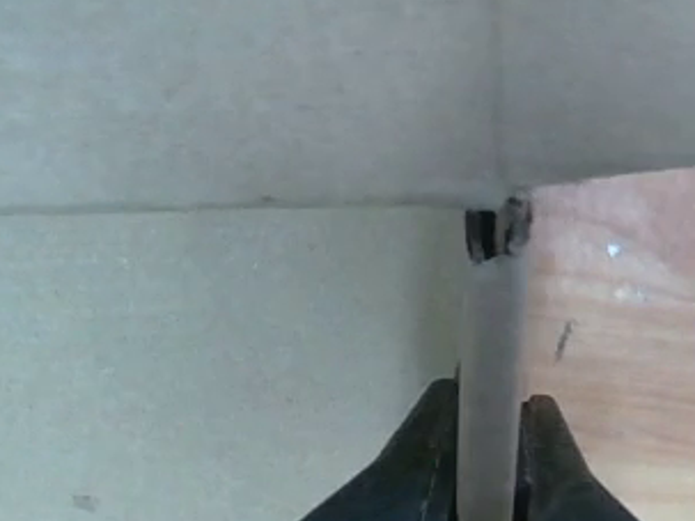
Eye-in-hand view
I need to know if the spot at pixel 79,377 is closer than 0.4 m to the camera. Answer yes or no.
Yes.
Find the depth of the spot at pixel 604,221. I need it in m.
0.149 m.
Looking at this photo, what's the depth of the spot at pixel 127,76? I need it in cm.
7.8 cm.
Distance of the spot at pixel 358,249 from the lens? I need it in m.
0.149 m.
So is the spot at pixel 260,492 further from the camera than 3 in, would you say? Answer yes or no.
Yes.
